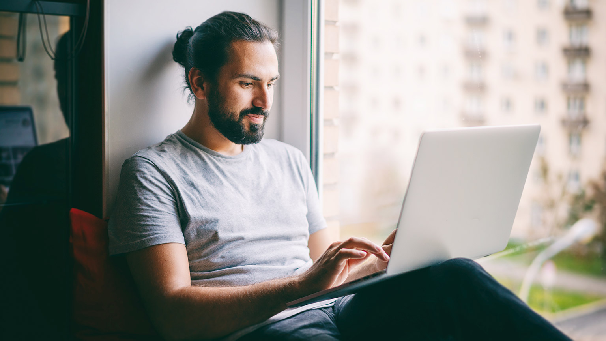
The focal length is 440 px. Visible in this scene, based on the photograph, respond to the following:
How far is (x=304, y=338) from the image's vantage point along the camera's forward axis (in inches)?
39.1

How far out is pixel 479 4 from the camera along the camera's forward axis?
127 cm

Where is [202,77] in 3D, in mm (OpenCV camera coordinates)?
(-305, -283, 1329)

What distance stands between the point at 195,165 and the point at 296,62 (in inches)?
26.7

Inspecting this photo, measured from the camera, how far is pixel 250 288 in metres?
1.03

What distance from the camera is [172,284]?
1.02 metres

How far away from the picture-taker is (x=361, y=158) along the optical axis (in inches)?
69.6

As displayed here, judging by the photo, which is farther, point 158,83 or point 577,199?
point 158,83

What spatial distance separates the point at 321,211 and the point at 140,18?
0.93 metres

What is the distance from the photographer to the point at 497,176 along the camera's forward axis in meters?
0.94

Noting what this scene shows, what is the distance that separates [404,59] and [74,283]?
1203 mm

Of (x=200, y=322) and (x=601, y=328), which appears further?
(x=601, y=328)

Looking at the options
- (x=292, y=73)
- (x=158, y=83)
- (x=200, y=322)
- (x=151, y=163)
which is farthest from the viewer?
(x=292, y=73)

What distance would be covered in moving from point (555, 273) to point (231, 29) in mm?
1194

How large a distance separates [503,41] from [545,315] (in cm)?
85

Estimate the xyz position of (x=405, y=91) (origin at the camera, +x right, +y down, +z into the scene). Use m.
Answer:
(0.35, -0.27, 1.50)

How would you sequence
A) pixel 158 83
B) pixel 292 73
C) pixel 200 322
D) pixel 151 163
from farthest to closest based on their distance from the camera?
pixel 292 73
pixel 158 83
pixel 151 163
pixel 200 322

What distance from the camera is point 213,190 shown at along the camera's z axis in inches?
48.7

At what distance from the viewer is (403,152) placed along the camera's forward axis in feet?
5.11

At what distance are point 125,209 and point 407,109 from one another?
0.96 meters

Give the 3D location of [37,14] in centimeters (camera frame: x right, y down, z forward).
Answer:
(-77, -45, 126)

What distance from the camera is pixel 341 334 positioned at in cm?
109
